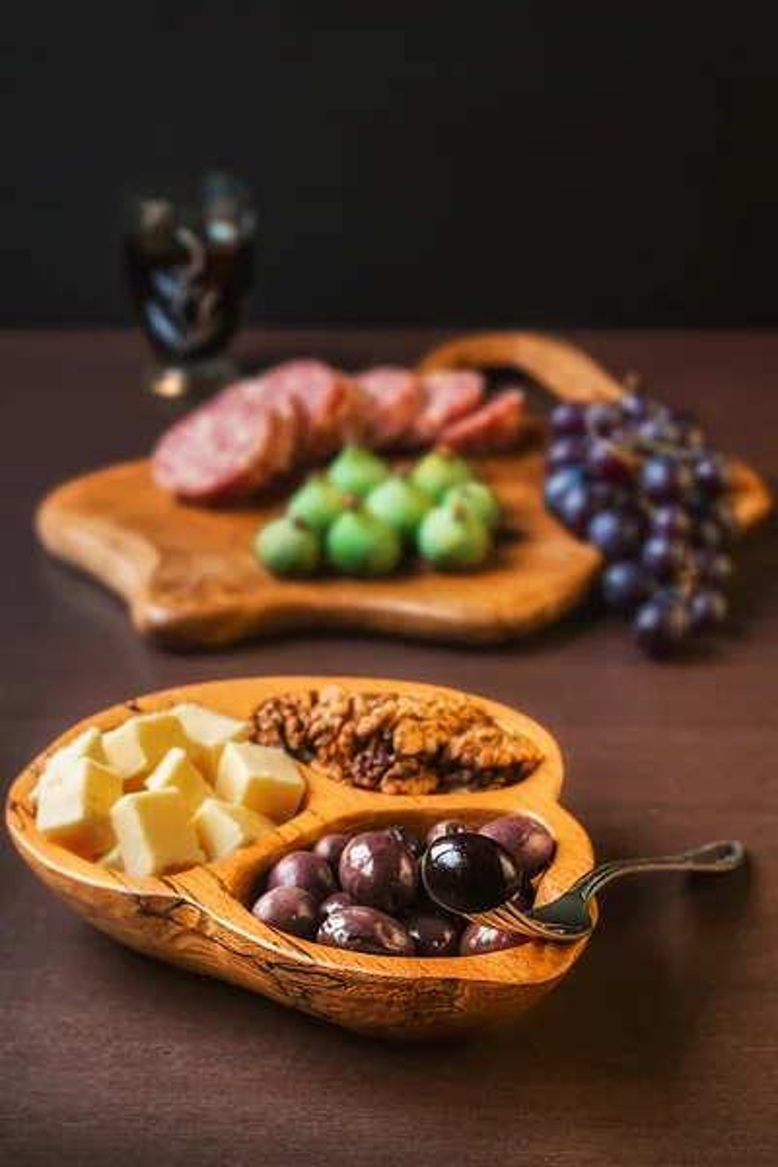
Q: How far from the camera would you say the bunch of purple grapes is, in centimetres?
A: 96.8cm
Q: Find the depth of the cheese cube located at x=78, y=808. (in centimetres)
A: 69.6cm
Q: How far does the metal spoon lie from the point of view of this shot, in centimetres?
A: 68.2cm
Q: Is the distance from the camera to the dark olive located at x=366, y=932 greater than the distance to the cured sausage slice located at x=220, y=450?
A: no
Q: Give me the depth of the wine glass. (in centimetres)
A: 114.6cm
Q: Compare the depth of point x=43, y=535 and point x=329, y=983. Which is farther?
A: point x=43, y=535
